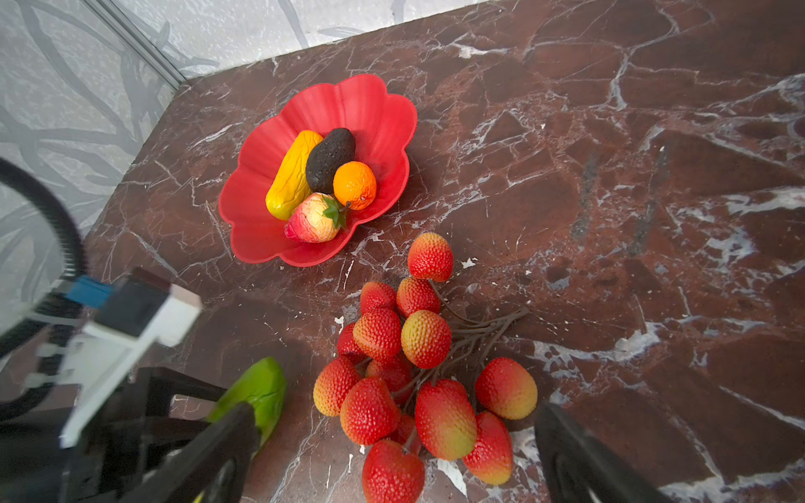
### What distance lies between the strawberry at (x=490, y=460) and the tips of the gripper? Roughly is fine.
The separation between the fingertips and the strawberry at (x=490, y=460) measures 0.13 m.

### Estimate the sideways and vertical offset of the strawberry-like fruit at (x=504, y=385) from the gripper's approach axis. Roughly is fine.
To center the strawberry-like fruit at (x=504, y=385) on the tool axis, the gripper moves 0.08 m right and 0.07 m down.

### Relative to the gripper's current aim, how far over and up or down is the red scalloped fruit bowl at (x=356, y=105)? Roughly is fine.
Pointing the fingers straight at the red scalloped fruit bowl at (x=356, y=105) calls for a shift of 0.04 m left and 0.08 m up.

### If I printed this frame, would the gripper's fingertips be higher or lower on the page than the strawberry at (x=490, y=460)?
The gripper's fingertips are higher in the frame.

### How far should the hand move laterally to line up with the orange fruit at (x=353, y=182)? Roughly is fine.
The sideways correction needed to align the end effector with the orange fruit at (x=353, y=182) is 0.04 m left.

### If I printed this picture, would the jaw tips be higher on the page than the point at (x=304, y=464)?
Yes.

